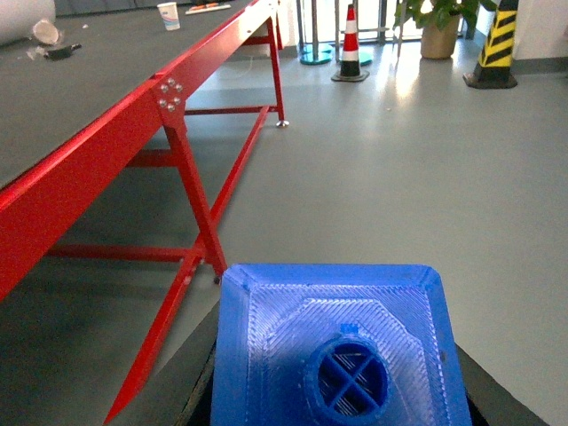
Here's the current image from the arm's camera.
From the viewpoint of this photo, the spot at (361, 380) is six centimetres away.
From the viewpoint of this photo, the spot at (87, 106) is seventy-six centimetres away.
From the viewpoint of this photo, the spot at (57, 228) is fifty-eight centimetres away.
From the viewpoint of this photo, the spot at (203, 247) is one hundred thirty-nine centimetres away.
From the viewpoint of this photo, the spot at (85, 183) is sixty-five centimetres away.
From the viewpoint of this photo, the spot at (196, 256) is one hundred thirty-four centimetres away.
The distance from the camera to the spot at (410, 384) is seven centimetres.
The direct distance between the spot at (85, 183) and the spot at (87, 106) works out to twenty-two centimetres.
